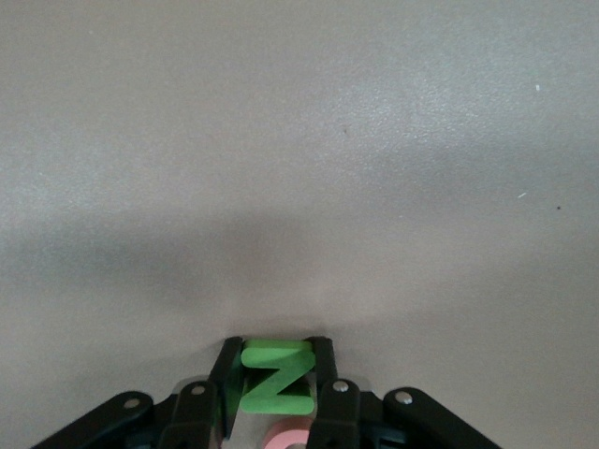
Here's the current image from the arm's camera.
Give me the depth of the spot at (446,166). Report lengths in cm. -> That's 15.4 cm.
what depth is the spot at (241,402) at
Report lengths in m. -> Roughly 0.149 m.
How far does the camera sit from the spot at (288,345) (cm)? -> I'd estimate 14.9 cm.
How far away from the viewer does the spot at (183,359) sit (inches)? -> The spot at (183,359) sits about 6.2 in away.
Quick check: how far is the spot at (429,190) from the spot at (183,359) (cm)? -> I get 12.9 cm.
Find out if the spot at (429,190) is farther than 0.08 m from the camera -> yes
